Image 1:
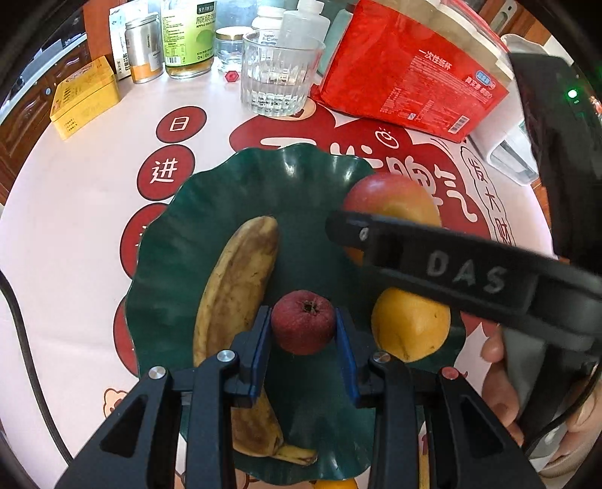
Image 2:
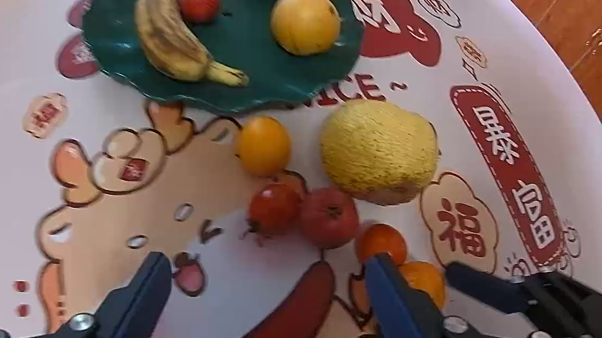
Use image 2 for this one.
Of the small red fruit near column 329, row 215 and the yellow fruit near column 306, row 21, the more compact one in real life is the small red fruit.
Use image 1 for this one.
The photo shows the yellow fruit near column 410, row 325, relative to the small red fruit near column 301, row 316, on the right.
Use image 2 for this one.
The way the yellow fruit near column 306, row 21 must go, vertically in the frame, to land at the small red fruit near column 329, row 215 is down.
